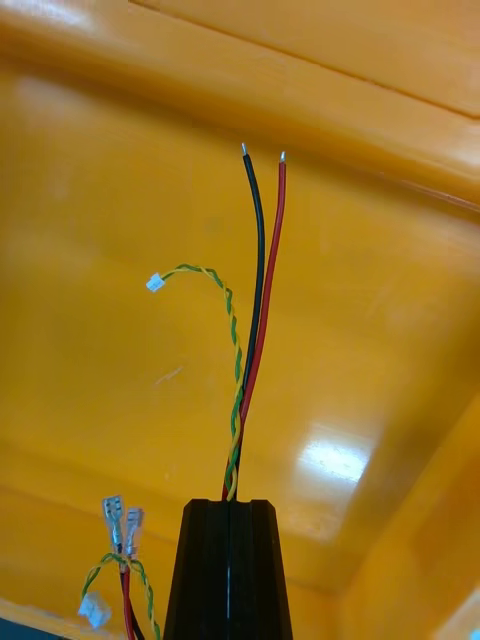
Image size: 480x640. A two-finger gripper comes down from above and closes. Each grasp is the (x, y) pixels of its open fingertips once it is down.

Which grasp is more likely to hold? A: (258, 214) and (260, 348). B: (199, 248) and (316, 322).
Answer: A

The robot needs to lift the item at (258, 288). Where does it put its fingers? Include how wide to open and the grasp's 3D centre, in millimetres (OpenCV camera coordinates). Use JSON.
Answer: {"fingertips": [[256, 340], [264, 225]], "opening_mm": 60, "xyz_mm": [14, -17, 198]}

